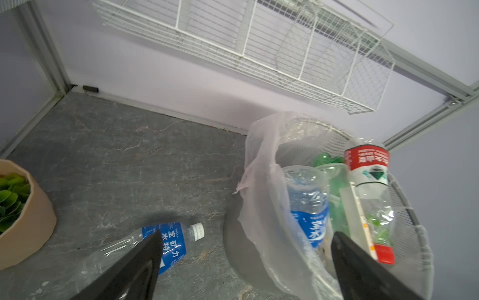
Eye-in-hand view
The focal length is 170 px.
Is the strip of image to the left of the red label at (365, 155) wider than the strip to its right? yes
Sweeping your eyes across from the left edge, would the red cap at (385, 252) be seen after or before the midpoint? after
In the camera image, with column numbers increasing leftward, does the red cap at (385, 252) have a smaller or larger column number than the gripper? smaller
